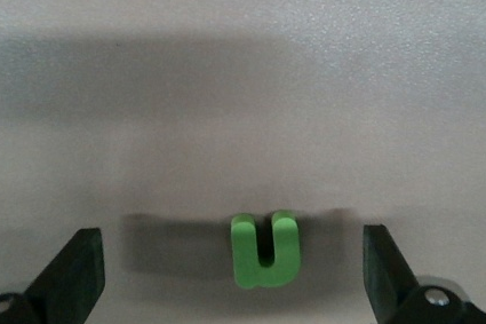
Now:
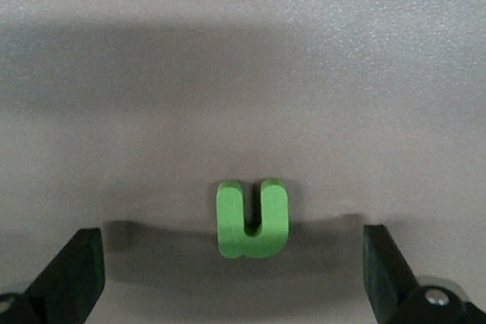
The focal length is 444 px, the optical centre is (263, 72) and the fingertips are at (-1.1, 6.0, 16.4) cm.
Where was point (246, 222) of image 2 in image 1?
[259, 252]
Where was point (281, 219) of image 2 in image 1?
[293, 248]
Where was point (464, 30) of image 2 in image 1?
[458, 27]
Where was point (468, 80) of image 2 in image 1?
[462, 75]
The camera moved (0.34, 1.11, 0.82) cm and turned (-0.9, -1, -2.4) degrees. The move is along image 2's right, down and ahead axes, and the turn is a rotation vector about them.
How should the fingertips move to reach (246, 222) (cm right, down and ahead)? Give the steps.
Same point in image 1: (259, 252)
Lens distortion: small
Without the rotation = (259, 252) rotated by (0.9, 1, 2.4) degrees = (259, 244)
Disparity in y = 244 − 222 = 22 px
Pixels from centre = 244 − 72 = 172 px
Depth = (focal length × move down − pixels from centre × move ahead) ÷ disparity = (444 × 1.11 − 172 × 0.82) ÷ 22 = (492.84 − 141.04) ÷ 22 = 351.8 ÷ 22 = 16.0 cm
Right of the camera = (x − centre x) × depth ÷ focal length = (246 − 263) × 16.0 ÷ 444 = -0.6 cm
Down from the camera = (y − centre y) × depth ÷ focal length = (222 − 72) × 16.0 ÷ 444 = 5.4 cm
Offset = (right, down, depth) − fingertips = (-0.6, 5.4, 16.0) − (-1.1, 6.0, 16.4) = (0.5, -0.6, -0.4) cm
Is that point where the fingertips would close? yes
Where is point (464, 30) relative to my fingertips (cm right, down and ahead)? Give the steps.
Same point in image 1: (458, 27)
Lens distortion: small
Without the rotation = (458, 27) rotated by (0.9, 1, 2.4) degrees = (470, 28)
Disparity in x = 470 − 464 = 6 px, too small to triangulate
Depth ≈ 14.9 cm
Right of the camera = (x − centre x) × depth ÷ focal length = (464 − 263) × 14.9 ÷ 444 = 6.7 cm
Down from the camera = (y − centre y) × depth ÷ focal length = (30 − 72) × 14.9 ÷ 444 = -1.4 cm
Offset = (right, down, depth) − fingertips = (6.7, -1.4, 14.9) − (-1.1, 6.0, 16.4) = (7.8, -7.4, -1.5) cm
Is that point where the fingertips would close? no
